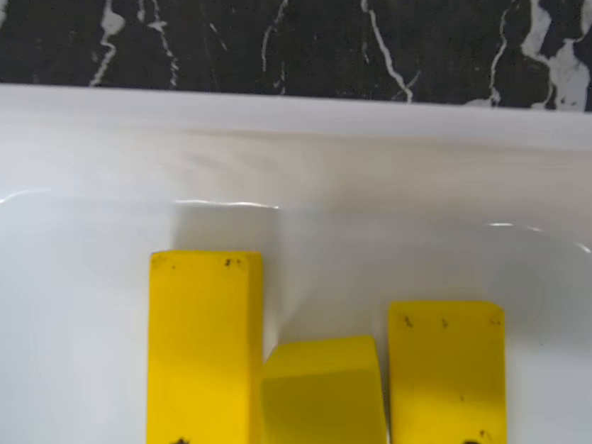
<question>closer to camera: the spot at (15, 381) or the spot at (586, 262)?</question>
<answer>The spot at (586, 262)</answer>
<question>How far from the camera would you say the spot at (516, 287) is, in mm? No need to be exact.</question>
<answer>132 millimetres</answer>
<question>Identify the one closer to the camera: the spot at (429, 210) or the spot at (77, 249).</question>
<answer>The spot at (429, 210)</answer>
